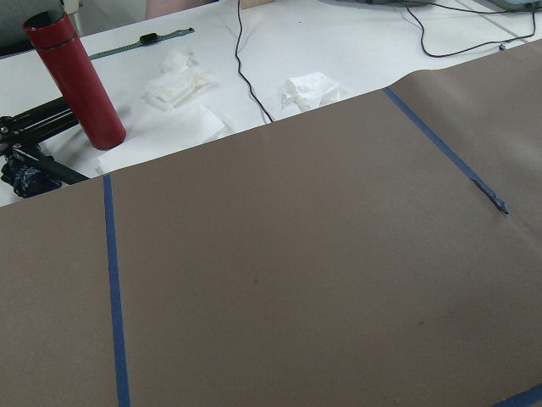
Distance from camera: which is greater, point x=373, y=76 or point x=93, y=292?
(A) point x=93, y=292
(B) point x=373, y=76
B
Determine whether point x=195, y=166 or point x=490, y=297 is closer to the camera.
(A) point x=490, y=297
(B) point x=195, y=166
A
Is point x=268, y=242 further back in the scene than point x=439, y=142?
(A) No
(B) Yes
A
Depth estimate for point x=253, y=158, please.
(A) 50 centimeters
(B) 11 centimeters
(C) 23 centimeters
(D) 107 centimeters
A
So how far is point x=253, y=158 from point x=93, y=292?
(A) 11 centimeters
(B) 24 centimeters
B
Find the real distance, not the image one, between point x=195, y=166 and point x=268, y=242.
(A) 16 centimeters
(B) 7 centimeters
A
